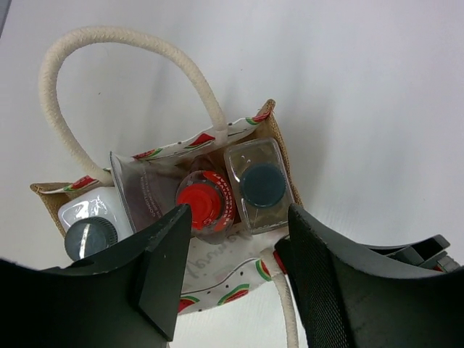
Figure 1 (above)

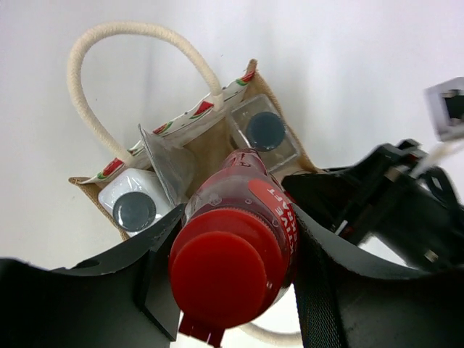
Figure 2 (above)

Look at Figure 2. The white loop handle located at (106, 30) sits 0.205 metres from the camera.
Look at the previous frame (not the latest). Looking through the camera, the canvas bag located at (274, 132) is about 0.234 metres away.
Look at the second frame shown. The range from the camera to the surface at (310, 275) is 0.097 metres.
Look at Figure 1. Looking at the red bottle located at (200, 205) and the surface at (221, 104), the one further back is the surface at (221, 104).
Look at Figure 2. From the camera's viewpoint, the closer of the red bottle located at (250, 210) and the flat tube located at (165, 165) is the red bottle.
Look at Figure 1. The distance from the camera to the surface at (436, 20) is 0.396 metres.
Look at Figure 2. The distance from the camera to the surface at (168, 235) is 0.101 metres.
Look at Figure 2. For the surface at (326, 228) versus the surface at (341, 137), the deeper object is the surface at (341, 137).
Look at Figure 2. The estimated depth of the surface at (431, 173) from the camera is 0.207 metres.
